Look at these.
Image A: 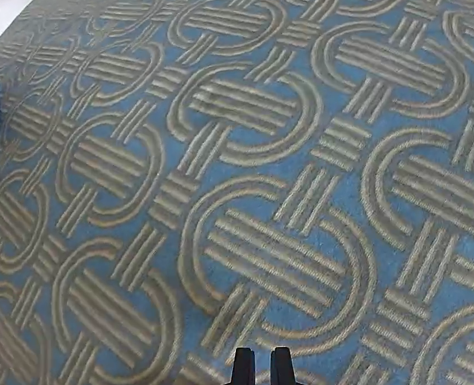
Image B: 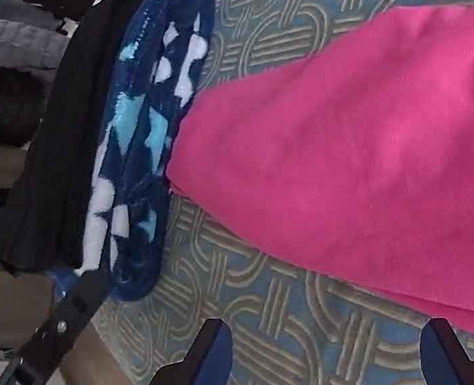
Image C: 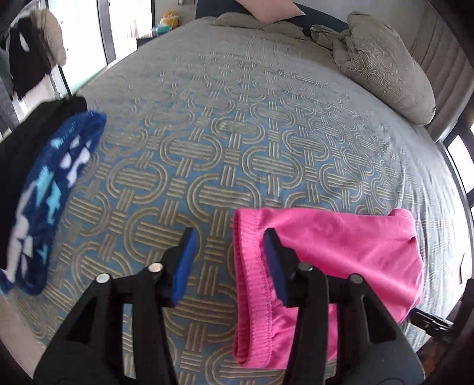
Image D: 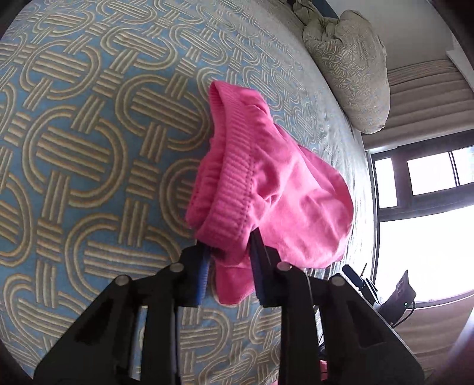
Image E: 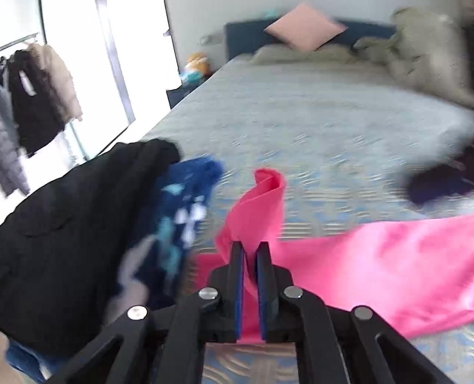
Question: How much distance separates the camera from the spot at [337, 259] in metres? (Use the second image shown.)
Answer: 0.182m

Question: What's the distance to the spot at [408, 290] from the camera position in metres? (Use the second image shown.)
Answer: 0.150m

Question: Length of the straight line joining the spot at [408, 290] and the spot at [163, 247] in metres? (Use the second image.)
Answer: 0.231m

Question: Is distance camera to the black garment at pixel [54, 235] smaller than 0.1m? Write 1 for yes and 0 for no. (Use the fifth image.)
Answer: 0

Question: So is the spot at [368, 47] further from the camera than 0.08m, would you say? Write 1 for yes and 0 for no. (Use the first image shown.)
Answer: 1

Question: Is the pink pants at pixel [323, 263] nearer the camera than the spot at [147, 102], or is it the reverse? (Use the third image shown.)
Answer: The pink pants at pixel [323, 263]

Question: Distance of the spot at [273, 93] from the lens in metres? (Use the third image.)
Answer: 0.341m

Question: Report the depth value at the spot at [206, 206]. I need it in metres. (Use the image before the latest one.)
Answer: 0.097m

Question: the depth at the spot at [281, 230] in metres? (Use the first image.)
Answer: 0.152m

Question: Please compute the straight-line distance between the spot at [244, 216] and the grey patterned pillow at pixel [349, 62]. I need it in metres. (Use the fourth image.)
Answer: 0.738m

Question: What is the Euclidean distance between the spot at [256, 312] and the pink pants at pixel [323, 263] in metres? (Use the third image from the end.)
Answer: 0.091m

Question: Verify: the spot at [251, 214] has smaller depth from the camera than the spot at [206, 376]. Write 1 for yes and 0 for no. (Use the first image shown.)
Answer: 0

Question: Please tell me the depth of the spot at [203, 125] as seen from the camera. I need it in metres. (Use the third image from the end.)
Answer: 0.257m

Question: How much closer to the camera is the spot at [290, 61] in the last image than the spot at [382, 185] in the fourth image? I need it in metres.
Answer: 0.374m

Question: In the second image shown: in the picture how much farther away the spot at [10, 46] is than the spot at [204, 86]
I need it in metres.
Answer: 0.781m

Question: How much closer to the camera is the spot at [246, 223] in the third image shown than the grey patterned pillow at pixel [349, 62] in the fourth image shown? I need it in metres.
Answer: 0.286m

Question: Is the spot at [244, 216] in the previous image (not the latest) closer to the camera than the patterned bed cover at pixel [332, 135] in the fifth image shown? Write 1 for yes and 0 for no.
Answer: 1

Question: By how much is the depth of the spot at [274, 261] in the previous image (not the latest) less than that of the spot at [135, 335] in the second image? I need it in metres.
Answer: 0.285m

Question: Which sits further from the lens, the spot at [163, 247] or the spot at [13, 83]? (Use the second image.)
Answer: The spot at [13, 83]

